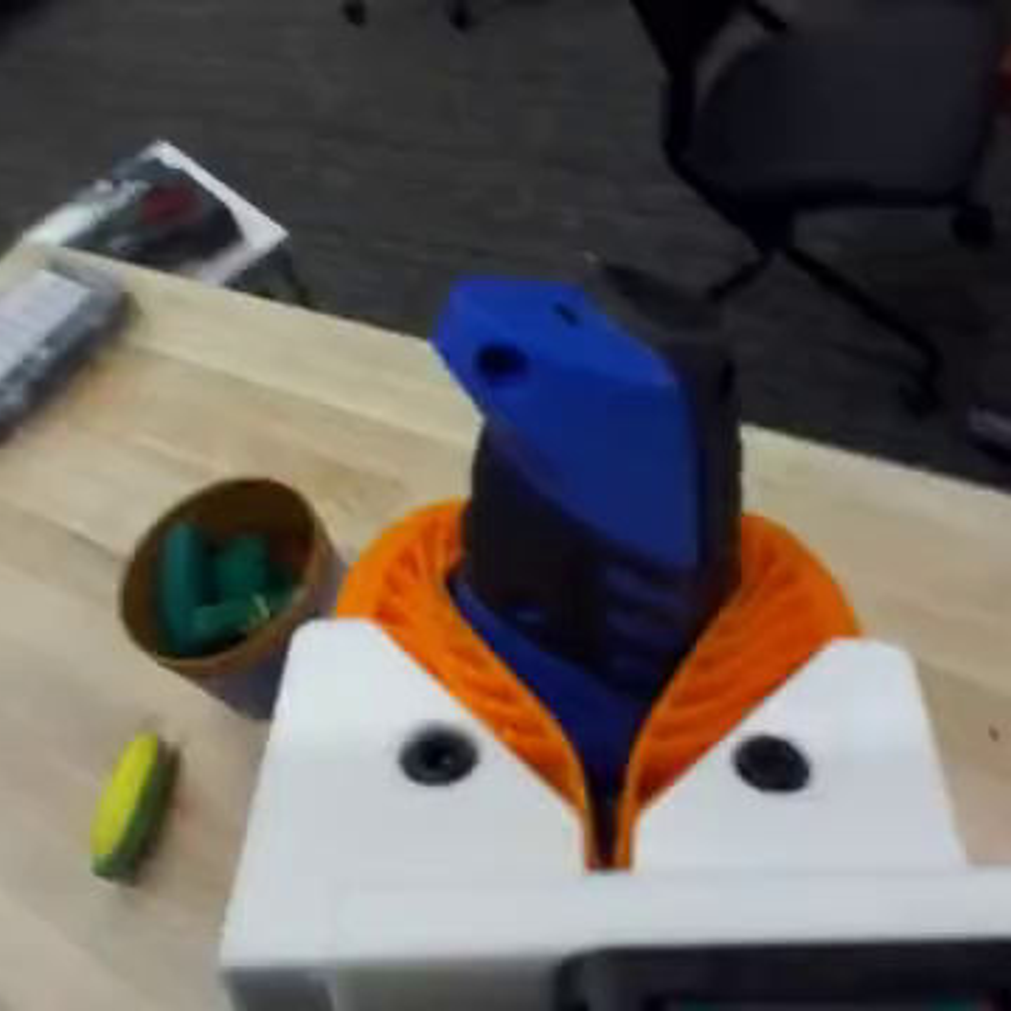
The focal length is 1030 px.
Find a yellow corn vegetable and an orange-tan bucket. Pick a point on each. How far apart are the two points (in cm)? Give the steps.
Yellow corn vegetable: pixel (136, 801), depth ≈ 65.5 cm
Orange-tan bucket: pixel (234, 585), depth ≈ 70.6 cm
Difference in the image plane ≈ 14.1 cm
Depth difference = 70.6 - 65.5 = 5.1 cm
Straight-line distance = √(difference in the image plane² + depth difference²) = √(14.1² + 5.1²) = 15.0 cm
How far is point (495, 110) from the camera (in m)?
2.750
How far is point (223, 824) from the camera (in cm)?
66.2
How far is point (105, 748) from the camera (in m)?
0.721
